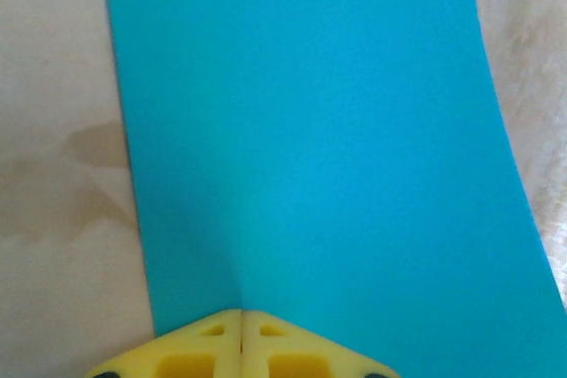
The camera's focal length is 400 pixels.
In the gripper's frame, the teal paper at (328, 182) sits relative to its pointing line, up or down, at 0.030 meters up.
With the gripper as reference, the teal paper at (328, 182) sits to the right.
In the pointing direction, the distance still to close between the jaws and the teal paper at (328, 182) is 0.020 meters.
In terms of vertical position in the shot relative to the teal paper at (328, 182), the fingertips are further down.
